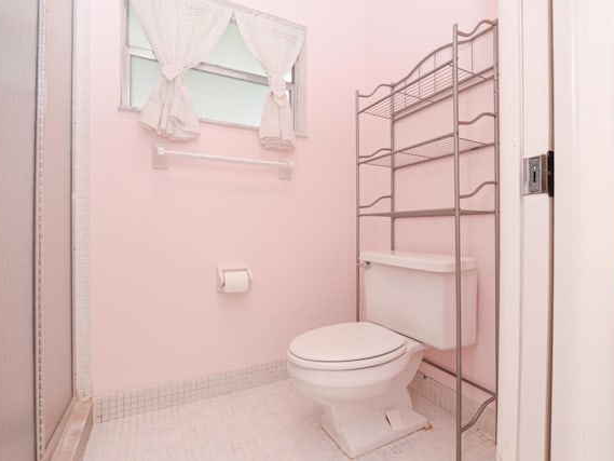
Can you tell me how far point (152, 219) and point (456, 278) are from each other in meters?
1.25

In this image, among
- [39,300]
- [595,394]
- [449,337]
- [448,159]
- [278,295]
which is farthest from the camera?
[278,295]

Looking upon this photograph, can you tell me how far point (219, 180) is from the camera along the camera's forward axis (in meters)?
1.54

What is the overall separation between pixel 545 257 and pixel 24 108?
120cm

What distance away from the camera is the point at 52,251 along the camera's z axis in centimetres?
103

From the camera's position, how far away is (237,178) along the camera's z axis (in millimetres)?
1576

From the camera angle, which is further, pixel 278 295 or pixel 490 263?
pixel 278 295

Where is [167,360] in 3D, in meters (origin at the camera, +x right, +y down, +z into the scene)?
(-0.62, 0.58, 1.44)

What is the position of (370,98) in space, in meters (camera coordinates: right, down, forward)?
(0.36, -0.75, 1.83)

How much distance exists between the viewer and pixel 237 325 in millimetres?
1575

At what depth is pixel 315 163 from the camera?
1.77m

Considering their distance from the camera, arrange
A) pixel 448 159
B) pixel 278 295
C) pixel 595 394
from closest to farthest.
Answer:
pixel 595 394 < pixel 448 159 < pixel 278 295

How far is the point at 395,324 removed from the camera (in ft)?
4.36

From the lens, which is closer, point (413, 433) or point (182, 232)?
point (413, 433)

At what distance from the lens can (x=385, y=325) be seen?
138 centimetres

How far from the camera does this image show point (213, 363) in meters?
1.53

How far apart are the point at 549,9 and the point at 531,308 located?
50 centimetres

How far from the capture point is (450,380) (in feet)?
4.56

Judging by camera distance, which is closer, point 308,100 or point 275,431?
point 275,431

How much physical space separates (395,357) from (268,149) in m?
1.13

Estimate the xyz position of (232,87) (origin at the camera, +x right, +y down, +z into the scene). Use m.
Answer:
(-0.38, -0.74, 1.68)

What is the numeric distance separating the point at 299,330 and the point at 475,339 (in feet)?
2.76

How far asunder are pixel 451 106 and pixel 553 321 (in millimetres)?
1087
